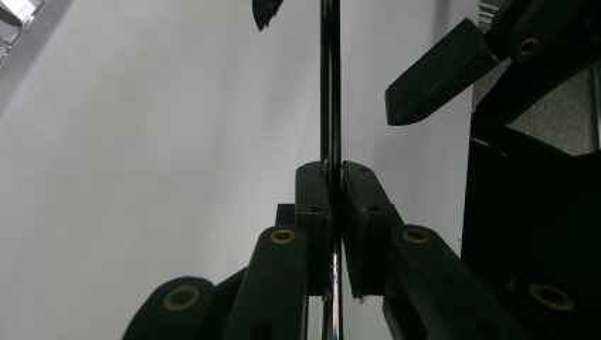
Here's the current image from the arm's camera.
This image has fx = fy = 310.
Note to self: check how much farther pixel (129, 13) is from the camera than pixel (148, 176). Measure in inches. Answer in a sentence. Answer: That's about 1.3 inches.
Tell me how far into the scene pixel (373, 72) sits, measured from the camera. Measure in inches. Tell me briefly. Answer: 9.0 inches from the camera.
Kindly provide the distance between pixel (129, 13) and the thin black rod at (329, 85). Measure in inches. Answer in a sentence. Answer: My estimate is 8.1 inches.
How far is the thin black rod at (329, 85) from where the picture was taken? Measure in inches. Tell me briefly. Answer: Somewhere near 3.6 inches.
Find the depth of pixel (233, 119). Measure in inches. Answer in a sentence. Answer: I'd estimate 8.1 inches.
